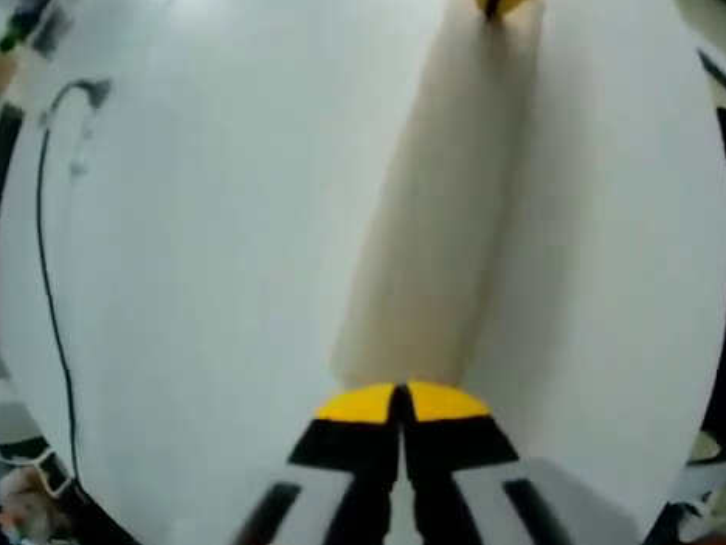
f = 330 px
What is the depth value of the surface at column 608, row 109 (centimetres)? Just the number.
13.2
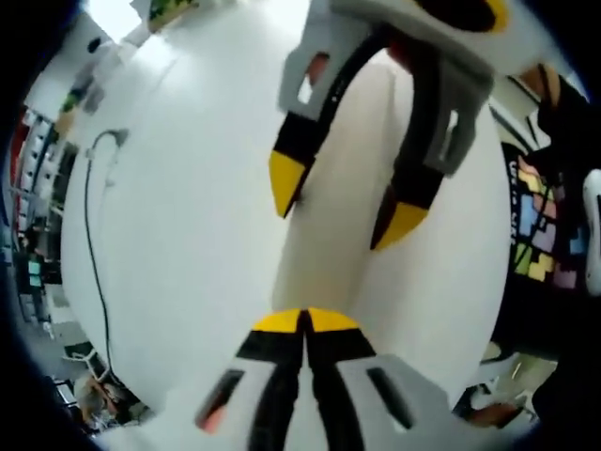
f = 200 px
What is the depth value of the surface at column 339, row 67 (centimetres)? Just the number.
6.6
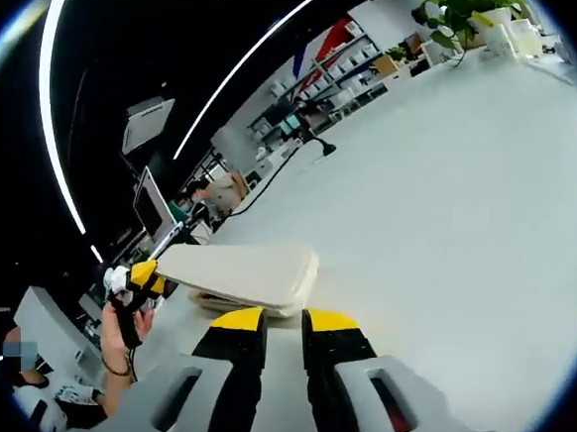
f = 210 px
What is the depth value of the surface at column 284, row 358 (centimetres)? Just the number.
11.5
